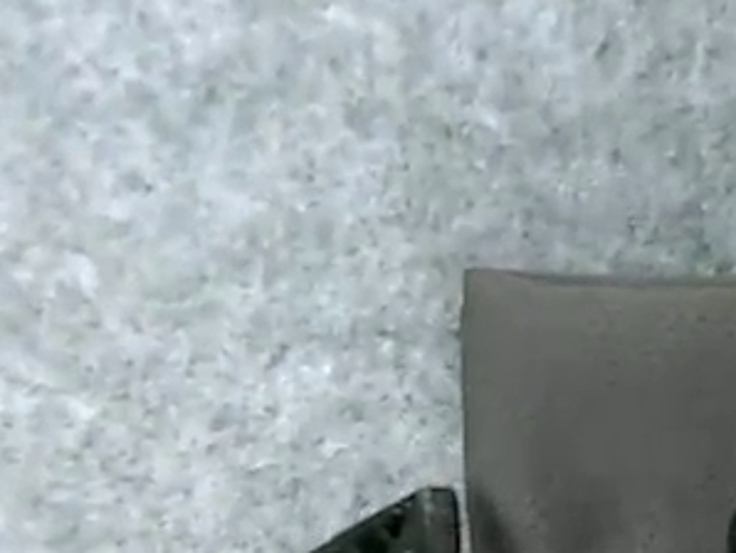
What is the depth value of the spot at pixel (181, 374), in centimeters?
13.3 centimeters.
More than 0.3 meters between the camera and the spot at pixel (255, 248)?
Nope.
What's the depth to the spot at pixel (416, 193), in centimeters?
12.9 centimeters.
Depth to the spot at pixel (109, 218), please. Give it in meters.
0.130 meters.
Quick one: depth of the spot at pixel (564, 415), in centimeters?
12.8 centimeters.
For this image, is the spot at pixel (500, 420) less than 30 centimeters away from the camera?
Yep.
